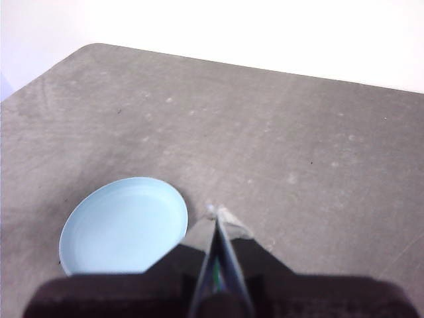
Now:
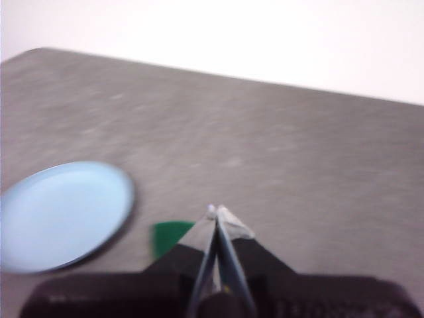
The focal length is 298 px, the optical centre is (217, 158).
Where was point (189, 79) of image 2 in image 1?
[241, 77]
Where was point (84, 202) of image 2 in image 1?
[143, 220]
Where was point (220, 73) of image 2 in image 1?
[275, 69]
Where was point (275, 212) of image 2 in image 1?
[338, 241]
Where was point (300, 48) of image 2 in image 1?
[368, 43]
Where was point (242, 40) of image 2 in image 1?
[301, 35]
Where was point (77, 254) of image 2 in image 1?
hidden
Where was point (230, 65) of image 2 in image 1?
[286, 61]
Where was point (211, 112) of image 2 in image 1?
[265, 117]
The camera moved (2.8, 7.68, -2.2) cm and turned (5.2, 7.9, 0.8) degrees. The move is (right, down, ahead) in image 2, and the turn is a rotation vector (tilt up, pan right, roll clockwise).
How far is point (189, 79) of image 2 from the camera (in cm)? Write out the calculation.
Same point in image 1: (241, 77)
Lens distortion: small
Corrected for the turn = (241, 77) rotated by (-5.2, -7.9, -0.8) degrees = (199, 106)
Disparity in y = 106 - 79 = 27 px
Pixels from centre = 106 - 158 = -52 px
Depth = (focal length * move down - pixels from centre * move ahead) / disparity = (298 * 7.68 - (-52) * (-2.2)) / 27 = (2288.64 - 114.4) / 27 = 2174.24 / 27 = 80.5 cm
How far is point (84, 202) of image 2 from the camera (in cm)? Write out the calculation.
Same point in image 1: (143, 220)
Lens distortion: small
Corrected for the turn = (143, 220) rotated by (-5.2, -7.9, -0.8) degrees = (96, 254)
Disparity in y = 254 - 202 = 52 px
Pixels from centre = 254 - 158 = 96 px
Depth = (focal length * move down - pixels from centre * move ahead) / disparity = (298 * 7.68 - 96 * (-2.2)) / 52 = (2288.64 - (-211.2)) / 52 = 2499.84 / 52 = 48.1 cm
